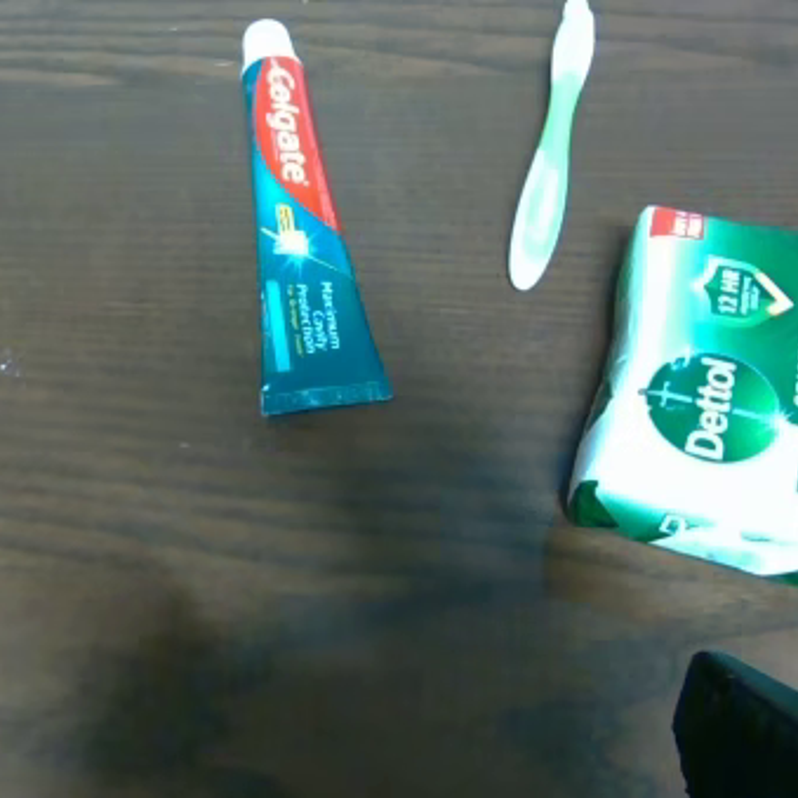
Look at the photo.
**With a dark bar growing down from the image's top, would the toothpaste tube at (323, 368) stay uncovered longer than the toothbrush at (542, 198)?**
Yes

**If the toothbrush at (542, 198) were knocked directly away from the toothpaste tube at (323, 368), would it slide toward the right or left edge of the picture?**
Right

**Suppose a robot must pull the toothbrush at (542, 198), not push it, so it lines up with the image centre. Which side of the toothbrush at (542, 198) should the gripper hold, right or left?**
Left

